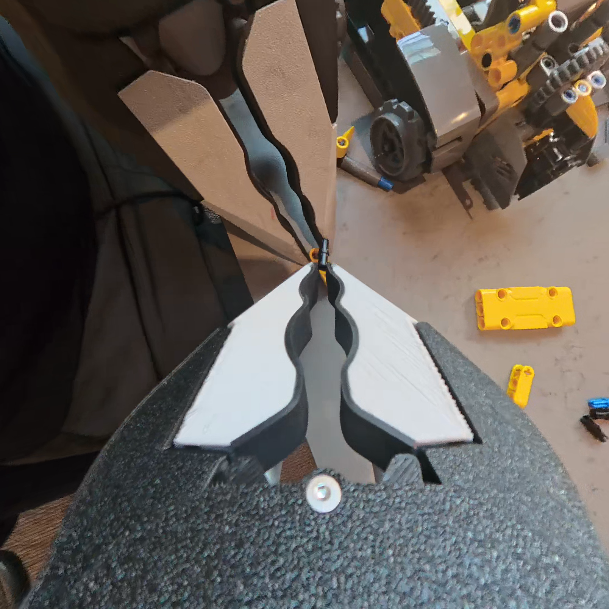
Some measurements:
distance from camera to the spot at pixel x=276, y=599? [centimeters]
Around 4.2 centimetres.
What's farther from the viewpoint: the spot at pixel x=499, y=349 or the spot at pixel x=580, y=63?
The spot at pixel x=499, y=349.
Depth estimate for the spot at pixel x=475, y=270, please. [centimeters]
Around 17.6 centimetres.
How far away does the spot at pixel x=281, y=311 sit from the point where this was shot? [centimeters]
Around 10.4 centimetres.
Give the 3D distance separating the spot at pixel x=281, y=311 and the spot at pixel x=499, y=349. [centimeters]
Around 14.2 centimetres.
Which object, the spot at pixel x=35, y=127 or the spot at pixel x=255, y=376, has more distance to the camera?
The spot at pixel x=35, y=127.
